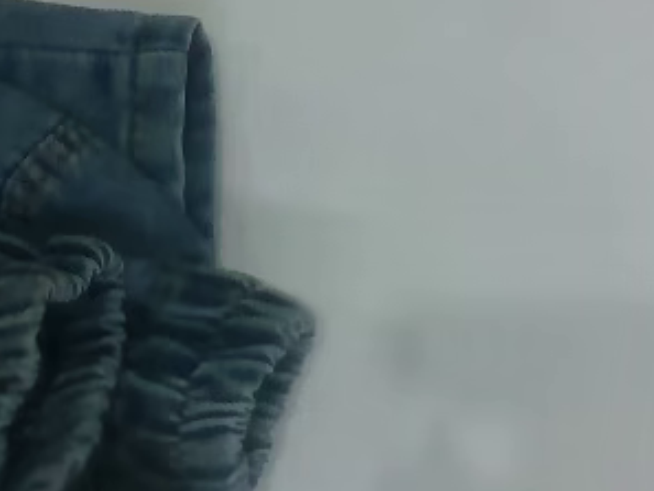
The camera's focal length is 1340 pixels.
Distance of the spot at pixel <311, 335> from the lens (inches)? 15.7 in
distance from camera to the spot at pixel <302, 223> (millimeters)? 409 mm
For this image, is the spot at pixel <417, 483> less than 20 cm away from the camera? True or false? False
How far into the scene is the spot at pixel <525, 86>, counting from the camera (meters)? 0.419 m
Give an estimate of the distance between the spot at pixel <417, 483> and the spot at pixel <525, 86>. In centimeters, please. 12.6 cm
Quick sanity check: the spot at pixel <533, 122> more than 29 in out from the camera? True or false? False
